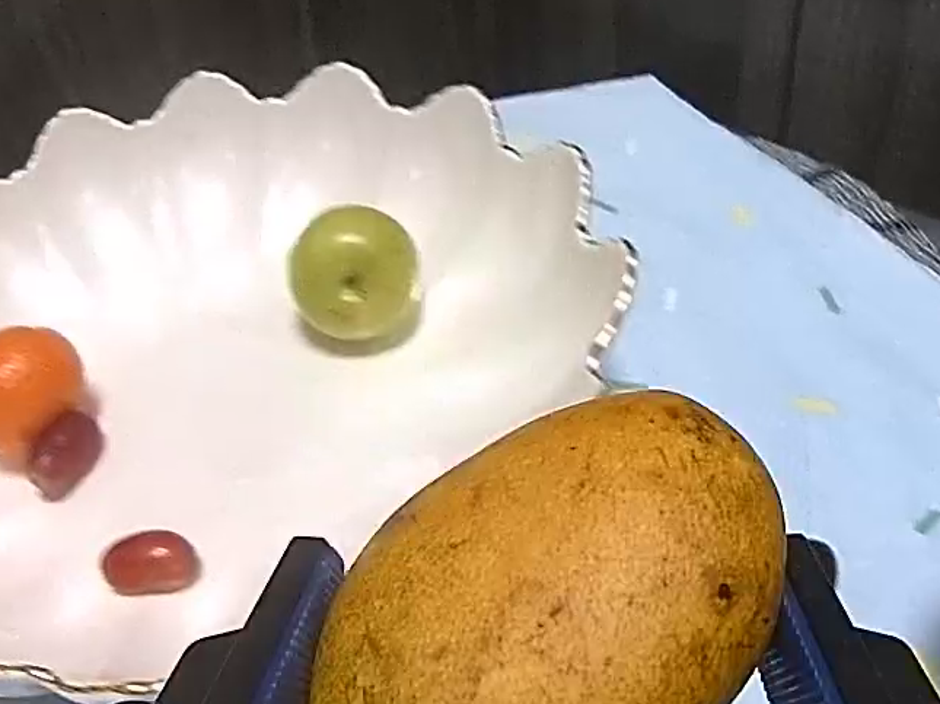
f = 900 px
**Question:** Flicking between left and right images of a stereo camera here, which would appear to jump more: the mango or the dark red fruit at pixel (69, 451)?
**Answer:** The mango

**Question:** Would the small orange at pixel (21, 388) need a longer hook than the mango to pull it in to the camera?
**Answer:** Yes

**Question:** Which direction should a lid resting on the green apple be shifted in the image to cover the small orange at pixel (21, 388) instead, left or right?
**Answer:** Left

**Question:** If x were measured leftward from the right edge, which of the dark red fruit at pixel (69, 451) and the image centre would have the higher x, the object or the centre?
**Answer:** The object

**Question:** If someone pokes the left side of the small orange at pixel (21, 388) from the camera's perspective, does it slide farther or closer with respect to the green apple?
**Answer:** Closer

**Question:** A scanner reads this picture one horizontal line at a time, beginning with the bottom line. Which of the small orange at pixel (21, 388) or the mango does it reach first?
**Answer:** The mango

